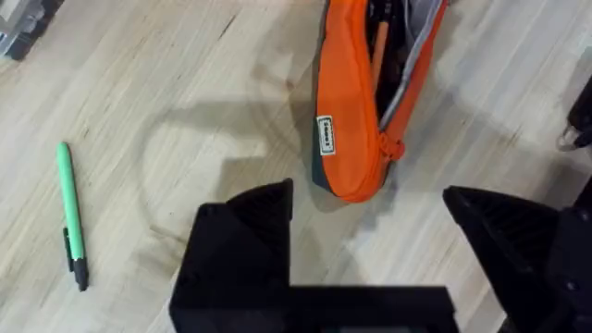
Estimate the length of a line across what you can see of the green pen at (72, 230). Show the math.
Physical size ≈ 14.4 cm
Opposite edges: (59, 143), (81, 291)
Size in the image = √((81 − 59)² + (291 − 143)²) = 150 px
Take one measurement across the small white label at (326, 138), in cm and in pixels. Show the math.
Physical size ≈ 3.7 cm
Opposite edges: (324, 115), (328, 154)
Size in the image = √((328 − 324)² + (154 − 115)²) = 39 px
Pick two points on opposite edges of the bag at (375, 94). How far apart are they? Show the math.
Physical size ≈ 9.4 cm
Opposite edges: (316, 81), (414, 104)
Size in the image = √((414 − 316)² + (104 − 81)²) = 101 px
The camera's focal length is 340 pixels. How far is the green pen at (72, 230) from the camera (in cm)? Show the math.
Distance from the camera = focal length × physical size / size in the image = 340 × 14.4 / 150 = 32.6 cm
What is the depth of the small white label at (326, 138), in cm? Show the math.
Distance from the camera = focal length × physical size / size in the image = 340 × 3.7 / 39 = 32.3 cm
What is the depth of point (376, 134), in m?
0.278
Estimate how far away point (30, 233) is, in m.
0.327
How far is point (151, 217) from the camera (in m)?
0.342
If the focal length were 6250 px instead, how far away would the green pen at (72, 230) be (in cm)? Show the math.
Distance from the camera = focal length × physical size / size in the image = 6250 × 14.4 / 150 = 600.0 cm
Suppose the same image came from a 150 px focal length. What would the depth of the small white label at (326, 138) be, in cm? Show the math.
Distance from the camera = focal length × physical size / size in the image = 150 × 3.7 / 39 = 14.2 cm
